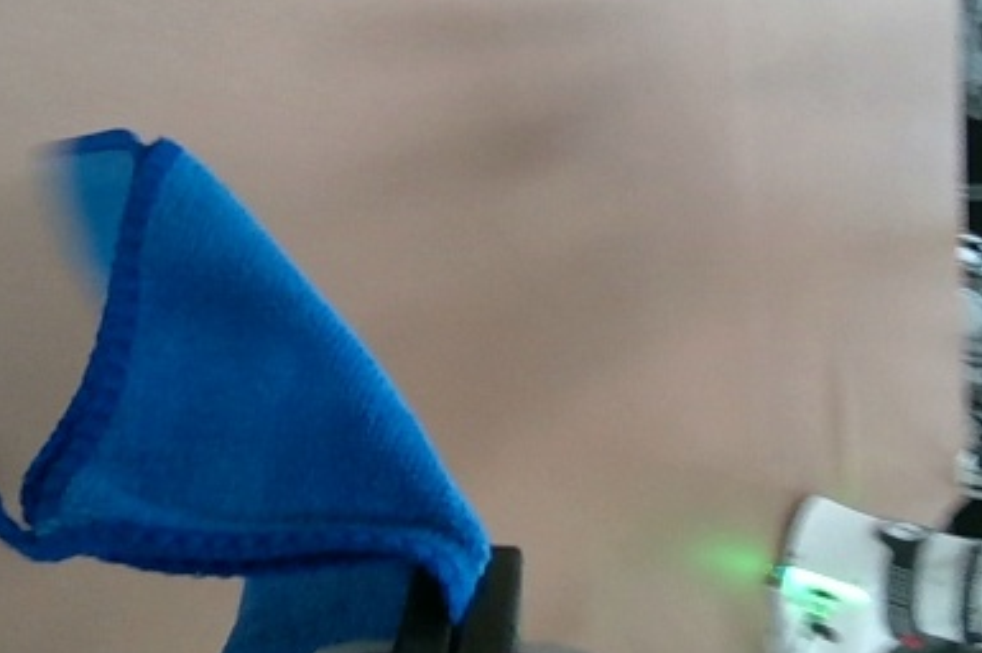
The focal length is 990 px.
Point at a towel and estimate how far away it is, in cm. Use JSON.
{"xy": [233, 437], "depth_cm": 15.8}
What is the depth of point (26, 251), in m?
0.464
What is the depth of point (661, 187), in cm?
90.0
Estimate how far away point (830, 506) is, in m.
1.173
